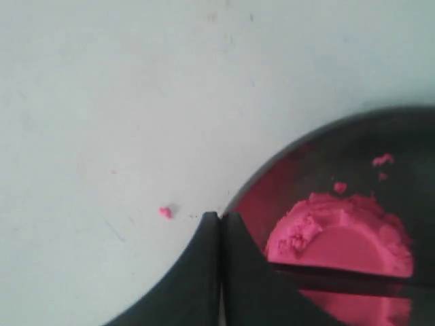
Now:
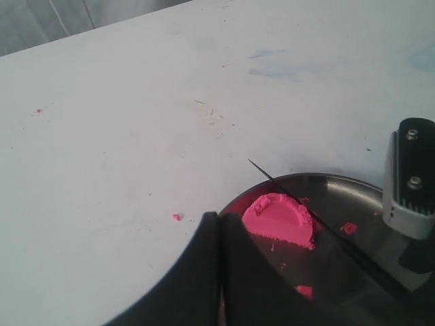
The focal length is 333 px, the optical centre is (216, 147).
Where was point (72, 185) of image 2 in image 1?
out of view
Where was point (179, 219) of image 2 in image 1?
[171, 215]
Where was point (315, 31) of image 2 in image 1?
out of view
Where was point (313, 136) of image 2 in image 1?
[397, 36]
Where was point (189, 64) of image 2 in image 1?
out of view
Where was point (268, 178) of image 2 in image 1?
[320, 125]
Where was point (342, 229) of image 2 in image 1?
out of view
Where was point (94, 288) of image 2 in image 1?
out of view
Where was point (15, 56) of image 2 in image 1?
out of view
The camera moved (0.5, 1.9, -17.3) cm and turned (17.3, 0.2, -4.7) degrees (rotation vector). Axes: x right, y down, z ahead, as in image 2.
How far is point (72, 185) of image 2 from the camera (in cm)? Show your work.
Match in image 1: out of view, so can't triangulate
Estimated depth ~ 37.8 cm
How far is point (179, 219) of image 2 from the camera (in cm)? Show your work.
Match in image 1: (171, 215)
Lens distortion: small
With the camera's turn undone = (171, 215) rotated by (-17.3, -0.2, 4.7) degrees = (154, 326)
Disparity in y = 326 - 219 = 107 px
Pixels from centre = 326 - 147 = 179 px
Depth = (focal length * move down - pixels from centre * move ahead) / disparity = (333 * 1.9 - 179 * (-17.3)) / 107 = (632.7 - (-3096.7)) / 107 = 3729.4 / 107 = 34.9 cm
